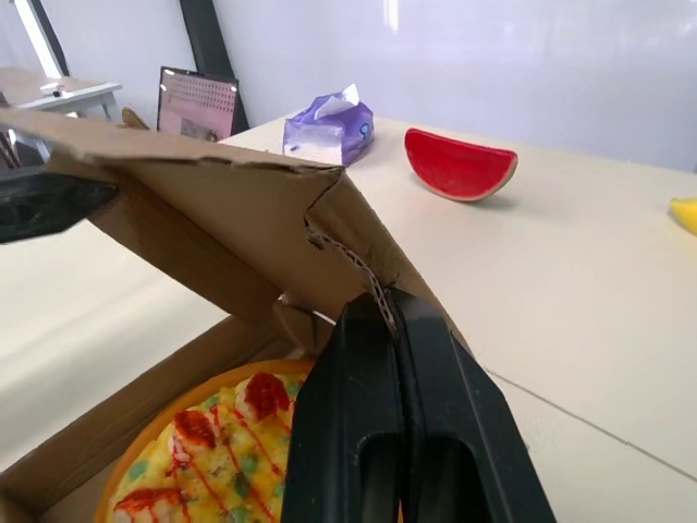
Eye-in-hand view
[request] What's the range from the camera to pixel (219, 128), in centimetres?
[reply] 90.7 centimeters.
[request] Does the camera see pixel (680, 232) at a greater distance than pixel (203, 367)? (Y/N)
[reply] Y.
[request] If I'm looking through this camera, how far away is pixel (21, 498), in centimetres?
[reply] 23.7 centimeters.
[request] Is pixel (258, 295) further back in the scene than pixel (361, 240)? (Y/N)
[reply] Y.
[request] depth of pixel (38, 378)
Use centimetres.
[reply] 32.7 centimeters.
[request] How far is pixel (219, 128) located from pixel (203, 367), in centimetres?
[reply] 73.0 centimeters.
